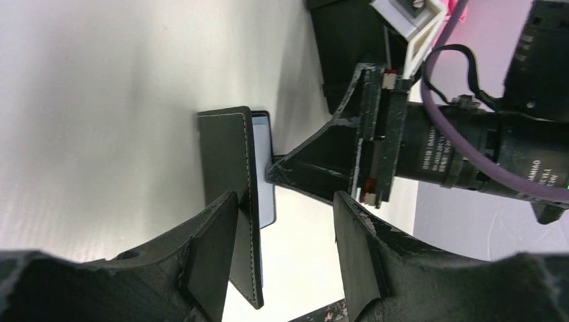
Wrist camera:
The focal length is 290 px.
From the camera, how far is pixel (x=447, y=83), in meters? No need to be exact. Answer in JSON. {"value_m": 0.70}
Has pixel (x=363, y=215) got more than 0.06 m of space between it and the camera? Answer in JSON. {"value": true}
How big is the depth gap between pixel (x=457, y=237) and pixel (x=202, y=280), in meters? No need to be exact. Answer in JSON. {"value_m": 0.56}
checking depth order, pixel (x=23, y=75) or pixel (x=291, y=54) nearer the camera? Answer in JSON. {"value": "pixel (x=23, y=75)"}
